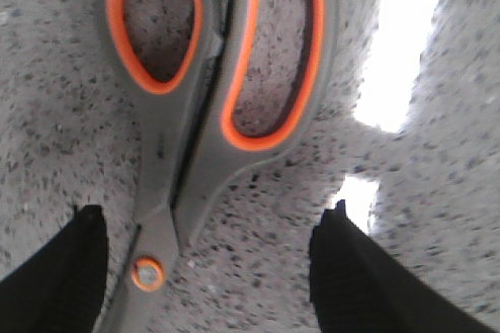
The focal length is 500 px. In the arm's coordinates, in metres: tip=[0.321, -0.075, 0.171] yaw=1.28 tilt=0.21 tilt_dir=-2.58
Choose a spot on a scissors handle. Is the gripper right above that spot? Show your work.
Scissors handle: at (224, 152)
Where the gripper would land: (231, 170)
Gap right in the picture ≈ -0.003 m
Gap up in the picture ≈ 0.006 m
Picture right, in the arm's axes = (cos(yaw), sin(yaw)) = (cos(1.28), sin(1.28)) = (0.287, 0.958)
Picture up, in the arm's axes = (-sin(yaw), cos(yaw)) = (-0.958, 0.287)
Move = gap right · picture right + gap up · picture up = -0.003 · (0.287, 0.958) + 0.006 · (-0.958, 0.287) = (-0.007, -0.001) m
New position = tip + move = (0.321, -0.075) + (-0.007, -0.001) = (0.314, -0.076) m
Distance to move = √((-0.007)² + (-0.001)²) = 0.007 m
Lined up (within 0.02 m)? 0.007 < 0.02, so yes
